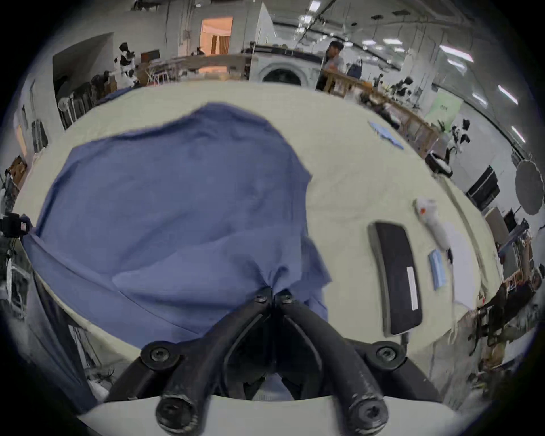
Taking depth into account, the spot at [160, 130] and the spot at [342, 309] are 0.444 m apart.
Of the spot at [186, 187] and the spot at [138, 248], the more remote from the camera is the spot at [186, 187].
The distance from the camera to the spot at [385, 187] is 0.278 m.
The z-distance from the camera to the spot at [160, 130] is 0.261 m.
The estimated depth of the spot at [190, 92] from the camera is 0.470 m.
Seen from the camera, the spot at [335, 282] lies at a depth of 0.163 m.
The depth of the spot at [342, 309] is 0.147 m.
